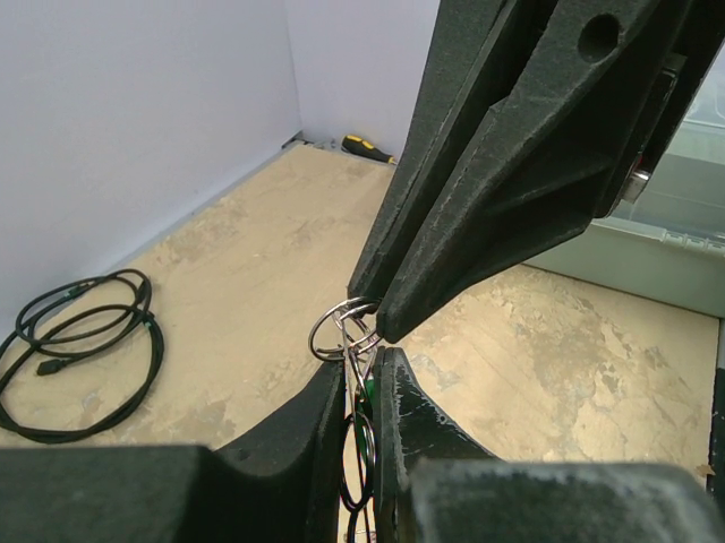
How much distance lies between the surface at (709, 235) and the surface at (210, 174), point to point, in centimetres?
69.8cm

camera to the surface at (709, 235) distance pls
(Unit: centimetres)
47.5cm

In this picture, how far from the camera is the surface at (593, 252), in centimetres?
55.2cm

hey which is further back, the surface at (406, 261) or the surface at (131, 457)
the surface at (406, 261)

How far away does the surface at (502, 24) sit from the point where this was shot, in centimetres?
10.8cm

